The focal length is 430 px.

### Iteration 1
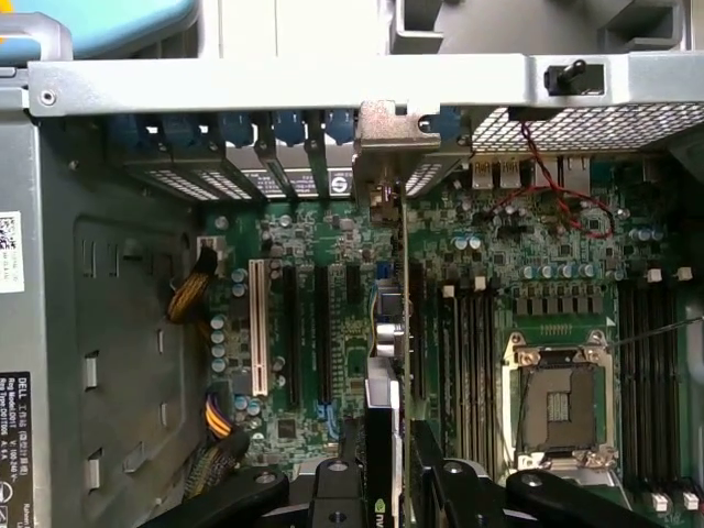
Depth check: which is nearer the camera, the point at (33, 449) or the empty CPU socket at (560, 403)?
point at (33, 449)
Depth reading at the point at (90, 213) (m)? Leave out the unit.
0.164
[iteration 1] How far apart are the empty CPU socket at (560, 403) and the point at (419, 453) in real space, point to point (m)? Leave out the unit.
0.216

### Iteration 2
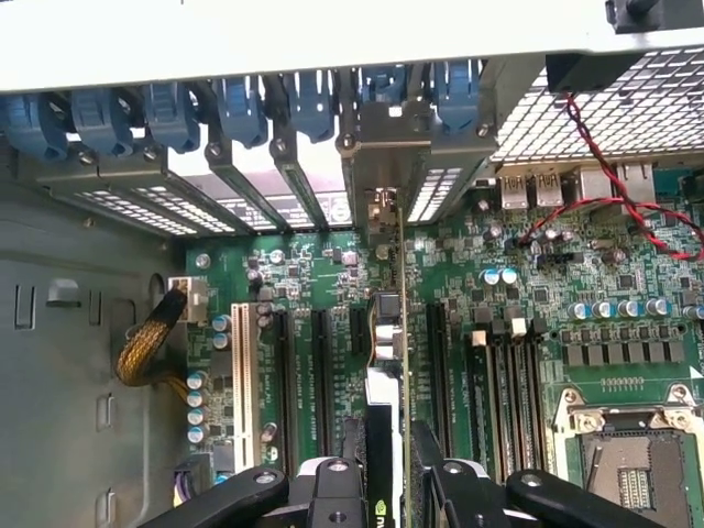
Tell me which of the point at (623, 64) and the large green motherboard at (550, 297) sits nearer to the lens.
point at (623, 64)
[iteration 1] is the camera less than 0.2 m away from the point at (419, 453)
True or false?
true
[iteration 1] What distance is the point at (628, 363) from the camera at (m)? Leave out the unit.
0.291
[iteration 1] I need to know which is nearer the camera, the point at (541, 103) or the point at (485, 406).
point at (541, 103)
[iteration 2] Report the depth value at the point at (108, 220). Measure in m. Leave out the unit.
0.184
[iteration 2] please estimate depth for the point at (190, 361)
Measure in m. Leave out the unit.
0.234
